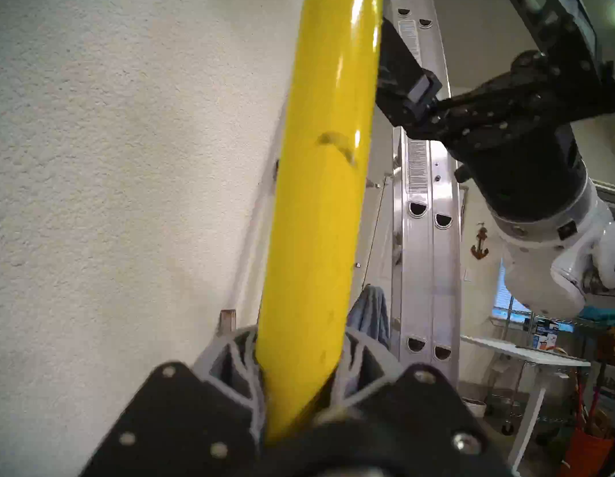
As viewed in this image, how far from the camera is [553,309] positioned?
20.0 centimetres

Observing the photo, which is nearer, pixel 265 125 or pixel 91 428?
pixel 91 428

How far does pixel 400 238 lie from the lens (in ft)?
2.163

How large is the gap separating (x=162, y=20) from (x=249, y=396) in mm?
298

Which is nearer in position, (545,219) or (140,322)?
(545,219)

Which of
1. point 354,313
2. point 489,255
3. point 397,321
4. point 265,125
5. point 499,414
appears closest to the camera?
point 265,125

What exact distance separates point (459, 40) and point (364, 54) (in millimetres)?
3137

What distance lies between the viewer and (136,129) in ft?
0.722

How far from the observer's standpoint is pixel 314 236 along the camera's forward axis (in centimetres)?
8.3

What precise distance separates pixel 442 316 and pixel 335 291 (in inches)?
24.66

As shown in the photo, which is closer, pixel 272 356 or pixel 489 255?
pixel 272 356

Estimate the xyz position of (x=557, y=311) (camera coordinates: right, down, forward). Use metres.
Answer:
(0.204, 0.059, 0.198)

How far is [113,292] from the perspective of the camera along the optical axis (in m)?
0.227

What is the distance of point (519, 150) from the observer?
0.143 metres

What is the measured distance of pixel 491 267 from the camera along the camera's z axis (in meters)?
2.647

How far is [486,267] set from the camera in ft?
8.738

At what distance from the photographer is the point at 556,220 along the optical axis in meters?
0.159

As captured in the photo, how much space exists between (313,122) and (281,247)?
3.9 centimetres

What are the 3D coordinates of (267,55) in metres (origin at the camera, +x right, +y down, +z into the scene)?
(-0.060, -0.283, 0.408)

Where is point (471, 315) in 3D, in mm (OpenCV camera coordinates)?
(1620, 760, 2639)

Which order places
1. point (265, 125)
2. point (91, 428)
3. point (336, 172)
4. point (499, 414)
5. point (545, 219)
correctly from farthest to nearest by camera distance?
point (499, 414) > point (265, 125) > point (91, 428) > point (545, 219) > point (336, 172)

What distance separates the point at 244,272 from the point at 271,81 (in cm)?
32.2

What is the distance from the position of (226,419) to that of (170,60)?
0.294 meters
